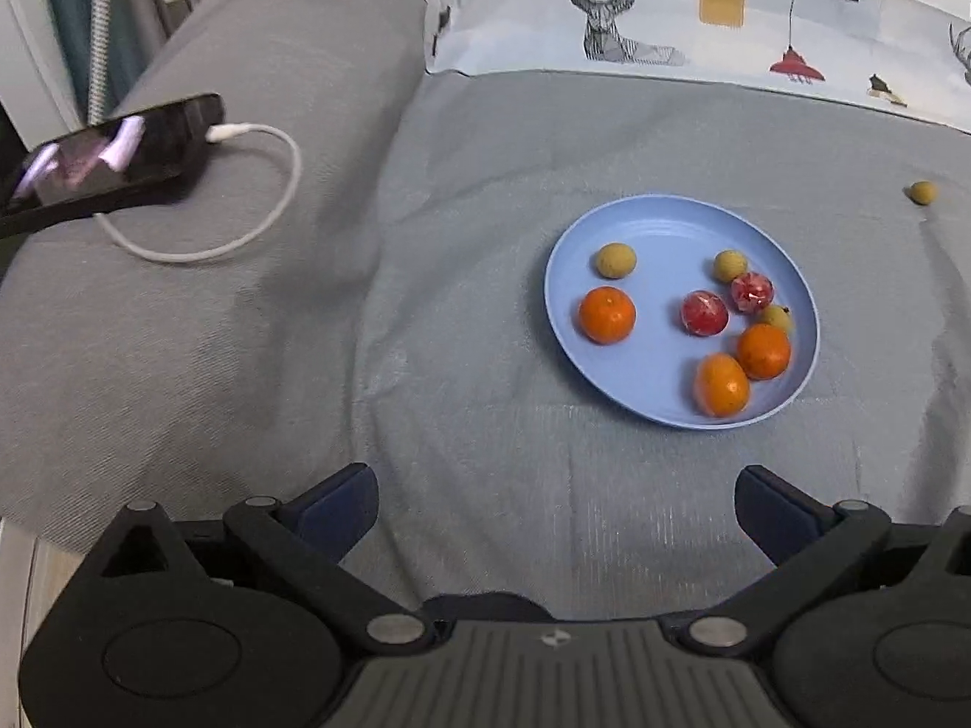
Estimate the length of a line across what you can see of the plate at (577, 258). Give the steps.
True span ≈ 19.9 cm
Opposite edges: (557, 240), (806, 384)
Span in pixels = √((806 − 557)² + (384 − 240)²) = 288 px
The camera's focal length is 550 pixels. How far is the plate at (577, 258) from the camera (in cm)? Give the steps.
Distance = focal length × true span ÷ span in pixels = 550 × 19.9 ÷ 288 = 38.0 cm
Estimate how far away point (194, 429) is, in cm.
18.3
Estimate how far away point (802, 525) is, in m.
0.100
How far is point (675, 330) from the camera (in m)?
0.374
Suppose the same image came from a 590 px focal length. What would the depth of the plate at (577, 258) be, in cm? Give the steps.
Distance = focal length × true span ÷ span in pixels = 590 × 19.9 ÷ 288 = 40.8 cm
